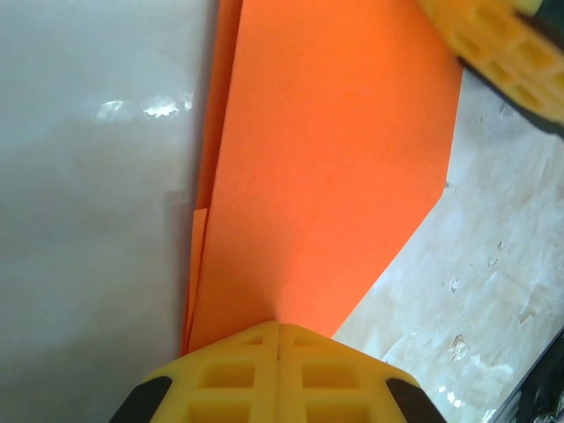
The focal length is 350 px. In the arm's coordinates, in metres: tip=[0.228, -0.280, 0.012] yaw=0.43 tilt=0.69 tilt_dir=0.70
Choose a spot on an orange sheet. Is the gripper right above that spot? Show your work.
Orange sheet: at (331, 171)
Spot straight below the gripper: (275, 337)
Error right in the image ≈ 0.018 m
Error up in the image ≈ 0.044 m
Image right, in the arm's axes = (cos(yaw), sin(yaw)) = (cos(0.43), sin(0.43)) = (0.909, 0.417)
Image up, in the arm's axes = (-sin(yaw), cos(yaw)) = (-0.417, 0.909)
Move = error right × image right + error up × image up = 0.018 × (0.909, 0.417) + 0.044 × (-0.417, 0.909) = (-0.002, 0.048) m
New position = tip + move = (0.228, -0.280) + (-0.002, 0.048) = (0.226, -0.232) m
Distance to move = √((-0.002)² + 0.048²) = 0.048 m
Lined up (within 0.02 m)? 0.048 ≥ 0.02, so no
